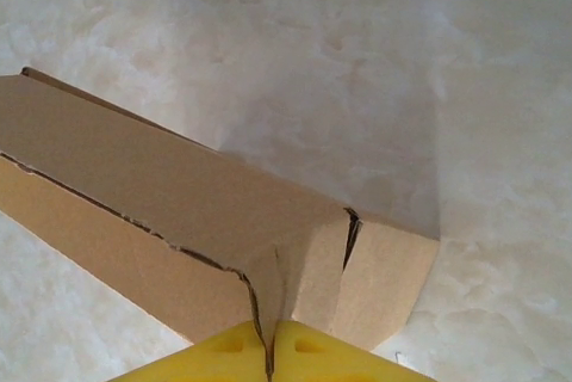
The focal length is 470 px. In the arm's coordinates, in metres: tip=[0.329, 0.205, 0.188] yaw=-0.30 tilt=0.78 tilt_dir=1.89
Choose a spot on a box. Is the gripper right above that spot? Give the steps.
Box: pixel (211, 241)
Where the gripper would land: (353, 313)
Offset right in the picture ~ -0.004 m
Offset up in the picture ~ 0.021 m
Picture right, in the arm's axes = (cos(yaw), sin(yaw)) = (cos(-0.30), sin(-0.30)) = (0.955, -0.296)
Picture up, in the arm's axes = (-sin(yaw), cos(yaw)) = (0.296, 0.955)
Move = offset right * picture right + offset up * picture up = -0.004 * (0.955, -0.296) + 0.021 * (0.296, 0.955) = (0.002, 0.021) m
New position = tip + move = (0.329, 0.205) + (0.002, 0.021) = (0.331, 0.226) m
Length of the move = sqrt(0.002**2 + 0.021**2) = 0.021 m
Lined up (within 0.02 m)? 0.021 >= 0.02, so no
